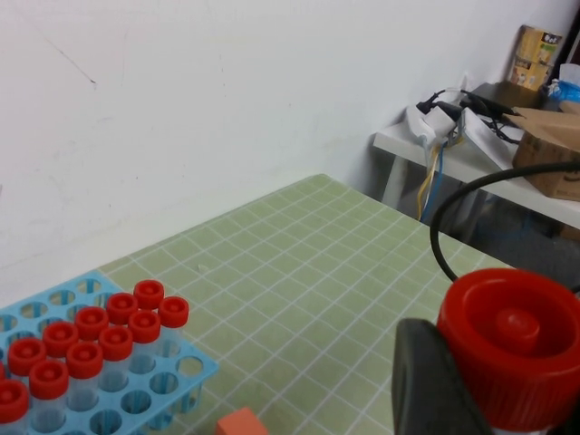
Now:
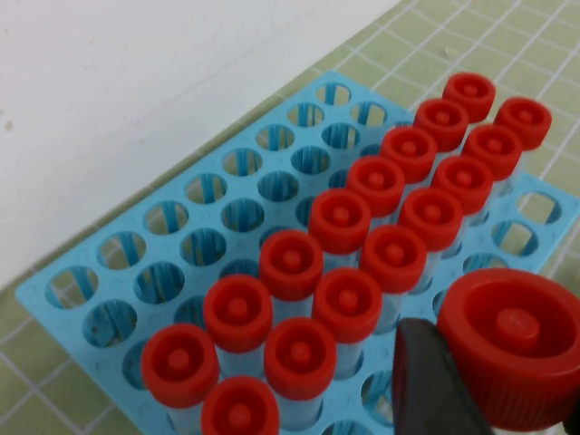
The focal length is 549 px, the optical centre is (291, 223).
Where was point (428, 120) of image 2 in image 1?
[111, 305]
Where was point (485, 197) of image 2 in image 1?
[124, 349]
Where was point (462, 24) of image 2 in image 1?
[219, 250]
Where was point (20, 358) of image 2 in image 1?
out of view
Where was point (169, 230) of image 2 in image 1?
out of view
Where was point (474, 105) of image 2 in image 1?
[147, 299]
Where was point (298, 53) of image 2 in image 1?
[84, 258]
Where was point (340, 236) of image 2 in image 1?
[19, 363]
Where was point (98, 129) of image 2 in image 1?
out of view
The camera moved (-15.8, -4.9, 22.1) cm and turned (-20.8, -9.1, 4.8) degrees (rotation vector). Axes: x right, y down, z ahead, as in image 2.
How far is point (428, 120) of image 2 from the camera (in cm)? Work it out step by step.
Same point in image 1: (111, 305)
Lens distortion: small
Without the rotation = (111, 305) rotated by (20.8, 9.1, -4.8) degrees = (202, 115)
Disparity in x = 202 − 428 = -226 px
Pixels from centre = 202 − 291 = -89 px
Depth = (focal length × move right − pixels from centre × move ahead) / disparity = (549 × (-15.8) − (-89) × 22.1) / (-226) = (-8674.2 − (-1966.9)) / (-226) = -6707.3 / (-226) = 29.7 cm
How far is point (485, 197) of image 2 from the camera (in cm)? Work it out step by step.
Same point in image 1: (124, 349)
Lens distortion: small
Without the rotation = (124, 349) rotated by (20.8, 9.1, -4.8) degrees = (221, 155)
Disparity in x = 221 − 485 = -264 px
Pixels from centre = 221 − 291 = -70 px
Depth = (focal length × move right − pixels from centre × move ahead) / disparity = (549 × (-15.8) − (-70) × 22.1) / (-264) = (-8674.2 − (-1547)) / (-264) = -7127.2 / (-264) = 27.0 cm
